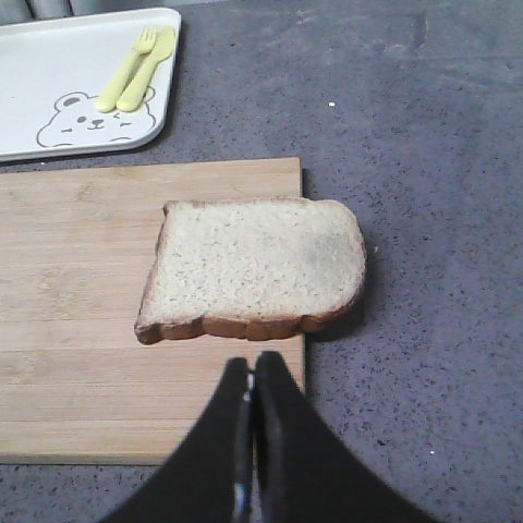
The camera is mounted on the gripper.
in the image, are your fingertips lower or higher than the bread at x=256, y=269 lower
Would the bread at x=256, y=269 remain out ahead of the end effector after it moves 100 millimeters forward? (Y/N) Y
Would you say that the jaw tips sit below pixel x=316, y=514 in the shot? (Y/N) N
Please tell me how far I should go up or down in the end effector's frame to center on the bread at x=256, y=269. 60 millimeters down
